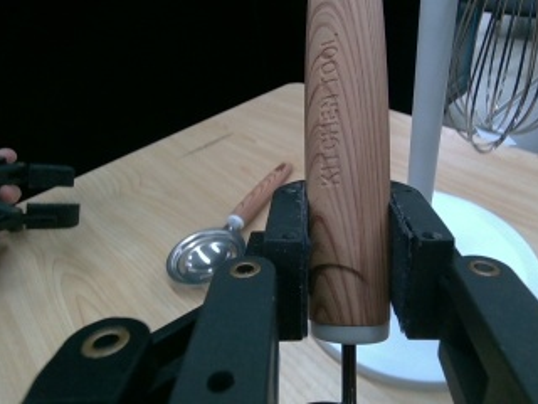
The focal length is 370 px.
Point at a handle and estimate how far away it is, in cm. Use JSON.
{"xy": [345, 59], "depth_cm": 9.5}
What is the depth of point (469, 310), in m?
0.064
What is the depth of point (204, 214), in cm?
40.3
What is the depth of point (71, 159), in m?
1.041
